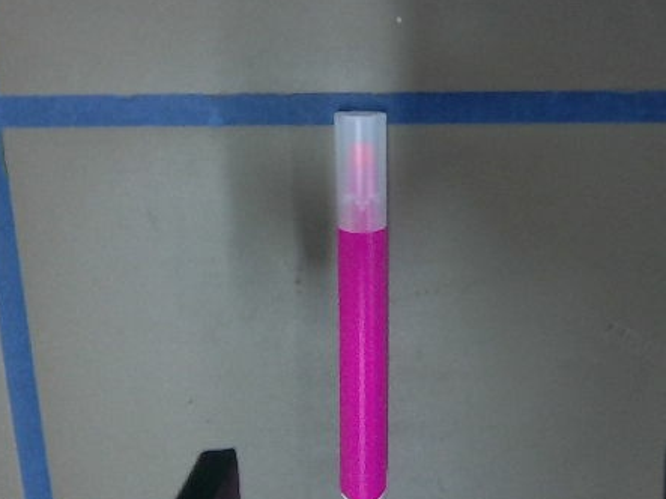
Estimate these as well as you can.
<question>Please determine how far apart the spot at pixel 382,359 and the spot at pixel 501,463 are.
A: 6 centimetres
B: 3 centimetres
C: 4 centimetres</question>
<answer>A</answer>
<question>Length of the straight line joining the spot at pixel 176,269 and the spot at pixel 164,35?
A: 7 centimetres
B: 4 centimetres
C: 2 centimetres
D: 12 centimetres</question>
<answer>A</answer>
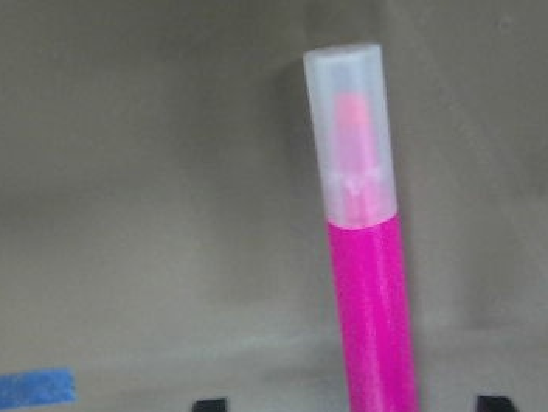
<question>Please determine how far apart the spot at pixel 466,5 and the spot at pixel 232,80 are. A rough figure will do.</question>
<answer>5 centimetres</answer>
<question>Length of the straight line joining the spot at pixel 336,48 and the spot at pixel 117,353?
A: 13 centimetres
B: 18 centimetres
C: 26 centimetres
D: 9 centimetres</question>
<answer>D</answer>
